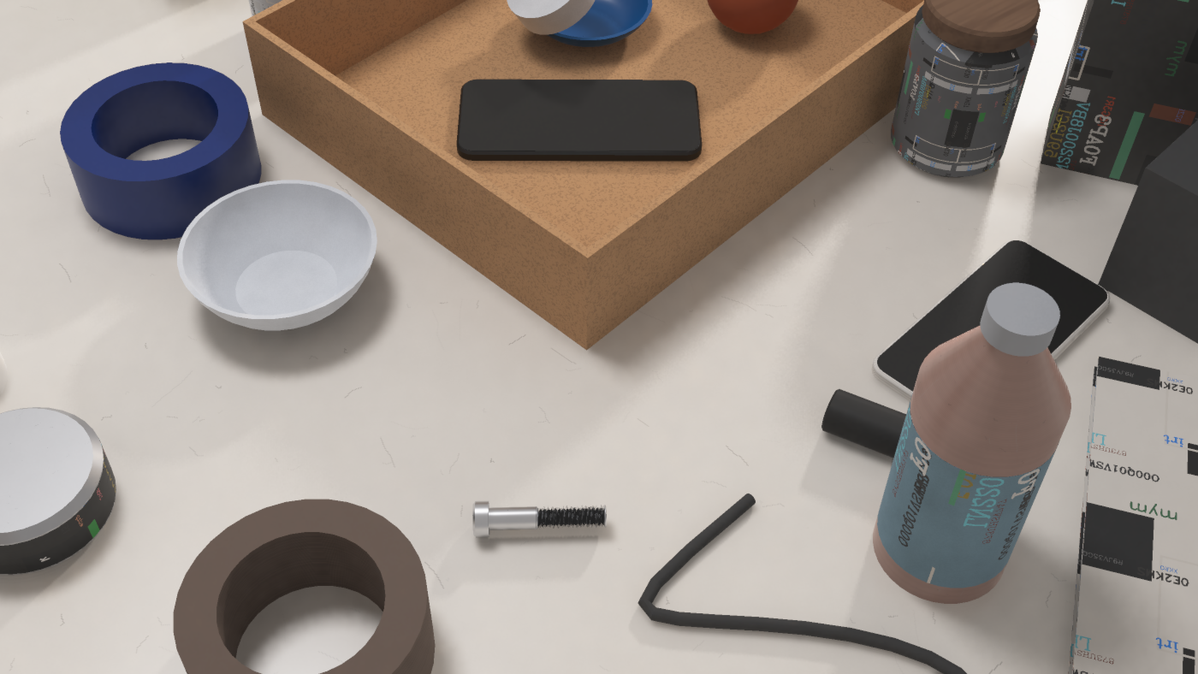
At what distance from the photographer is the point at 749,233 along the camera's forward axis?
2.851 ft

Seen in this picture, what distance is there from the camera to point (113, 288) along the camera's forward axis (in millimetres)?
830

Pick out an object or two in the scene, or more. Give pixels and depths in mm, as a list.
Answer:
- jar (963, 83): 843 mm
- bottle (974, 451): 606 mm

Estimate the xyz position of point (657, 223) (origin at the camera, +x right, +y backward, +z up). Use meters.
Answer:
(0.033, -0.785, 0.063)

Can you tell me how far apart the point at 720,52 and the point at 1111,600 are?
47.3cm

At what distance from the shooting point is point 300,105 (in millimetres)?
889

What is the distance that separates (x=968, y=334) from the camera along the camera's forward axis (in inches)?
24.14

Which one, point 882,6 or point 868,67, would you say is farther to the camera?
point 882,6

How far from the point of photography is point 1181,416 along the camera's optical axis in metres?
0.77

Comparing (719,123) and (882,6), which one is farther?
(882,6)

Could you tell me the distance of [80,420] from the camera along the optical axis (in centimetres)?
72.4

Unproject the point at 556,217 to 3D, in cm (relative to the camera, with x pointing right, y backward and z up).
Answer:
(-2.6, -87.1, 7.4)

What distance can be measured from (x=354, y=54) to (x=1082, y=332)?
51.1 centimetres

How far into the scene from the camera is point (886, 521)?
2.266 feet

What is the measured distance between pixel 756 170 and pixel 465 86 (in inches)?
8.68

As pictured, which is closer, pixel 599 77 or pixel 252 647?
pixel 252 647

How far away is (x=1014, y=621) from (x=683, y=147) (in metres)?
0.37

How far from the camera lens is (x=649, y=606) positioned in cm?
68.5
